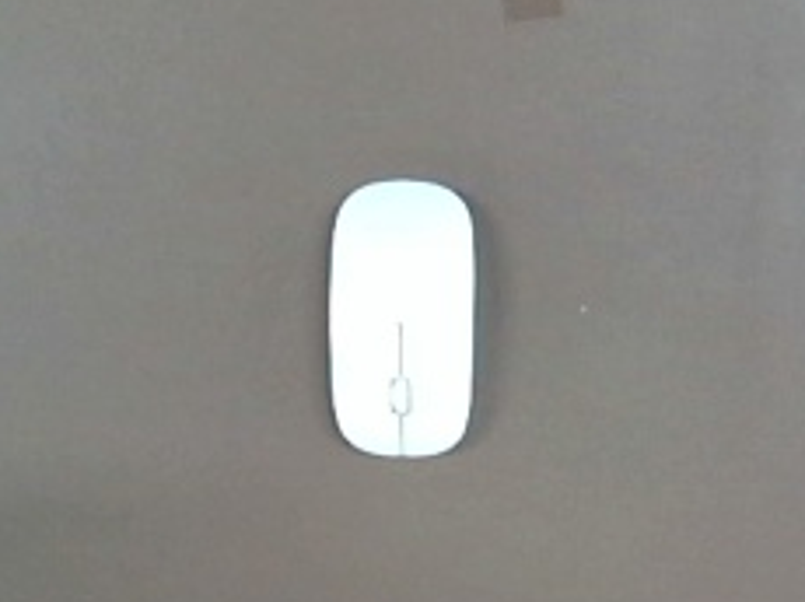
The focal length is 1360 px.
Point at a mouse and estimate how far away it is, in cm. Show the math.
Location: (404, 236)
Edges: (402, 180), (402, 456)
Size in the image = 456 - 180 = 276 px
True size ≈ 11.2 cm
Depth = focal length * true size / size in the image = 1360 * 11.2 / 276 = 55.2 cm
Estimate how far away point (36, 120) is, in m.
0.55
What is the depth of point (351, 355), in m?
0.55
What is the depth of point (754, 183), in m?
0.55
